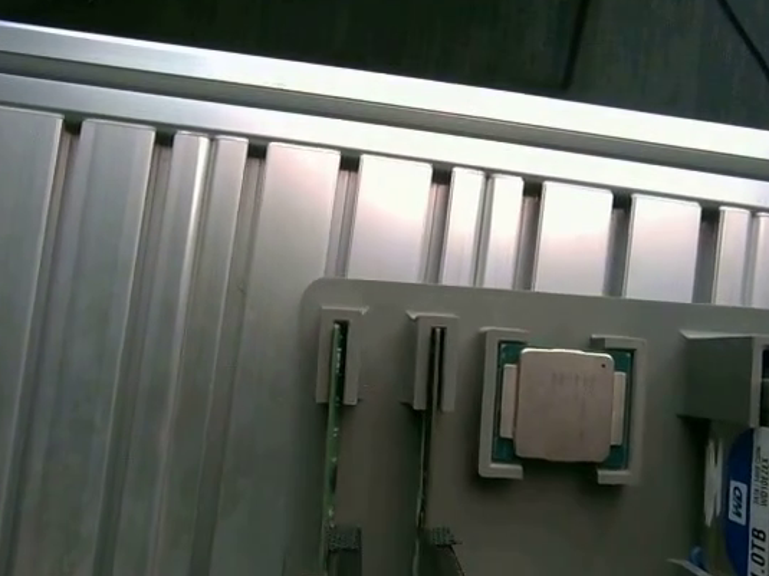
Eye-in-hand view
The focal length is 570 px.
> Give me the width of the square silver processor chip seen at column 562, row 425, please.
3.7 centimeters.
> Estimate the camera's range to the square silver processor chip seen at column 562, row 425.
21.9 centimeters.
